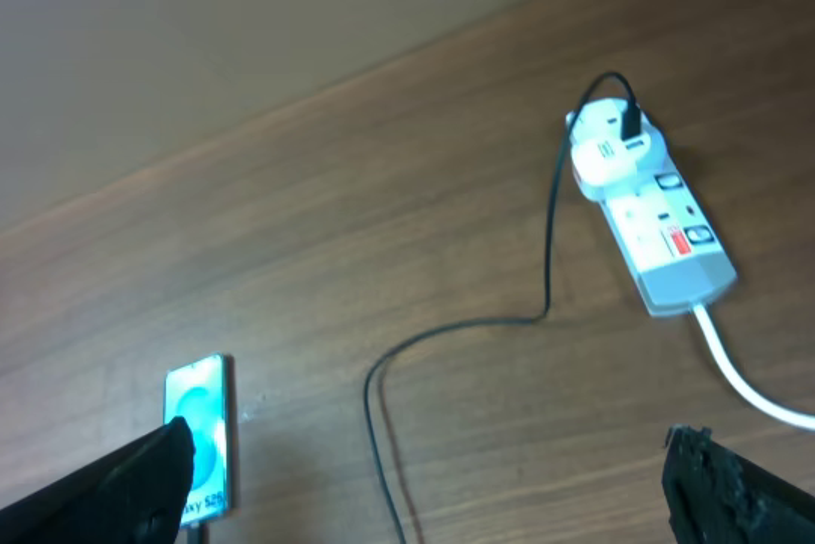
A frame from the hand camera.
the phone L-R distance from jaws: Left 8.9 inches
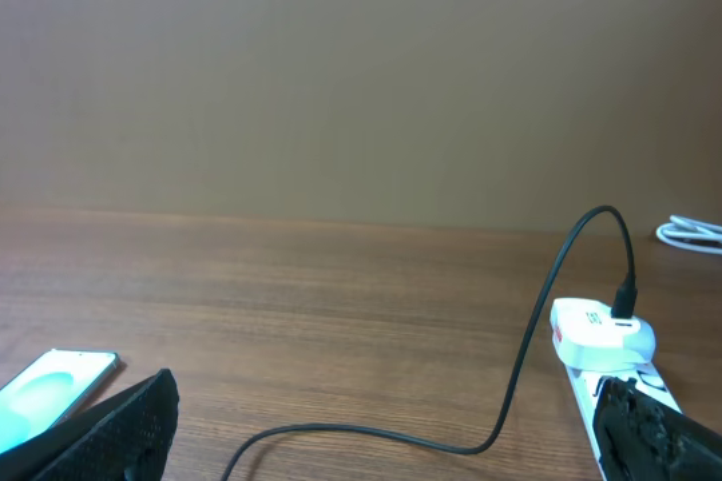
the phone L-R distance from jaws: Left 10.4 inches
